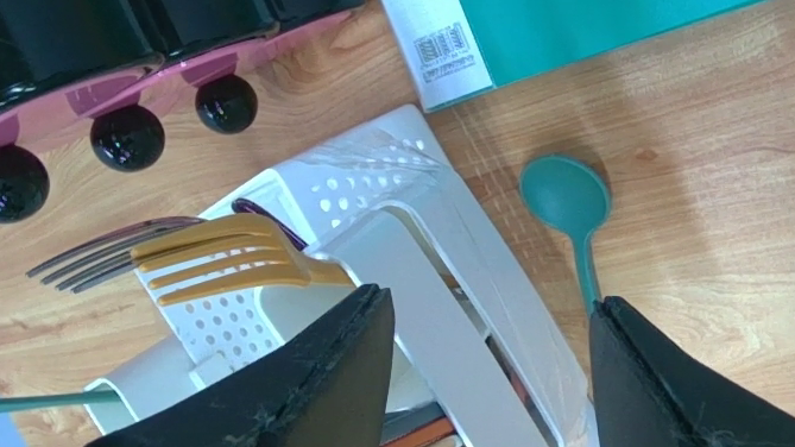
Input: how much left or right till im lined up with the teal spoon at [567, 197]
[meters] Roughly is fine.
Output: Around 0.03 m right.
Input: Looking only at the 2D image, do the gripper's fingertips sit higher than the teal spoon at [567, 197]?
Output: No.
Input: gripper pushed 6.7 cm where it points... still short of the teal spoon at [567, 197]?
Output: Yes.
